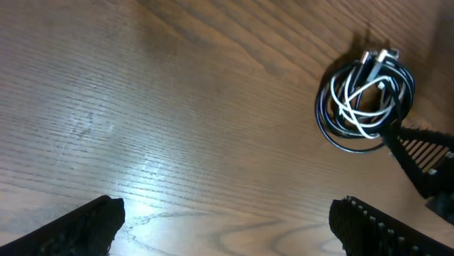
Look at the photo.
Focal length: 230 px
axial distance tip to the coil seen at (352, 113) ... 6.9 inches
the coil seen at (352, 113) horizontal side vs hand ... right
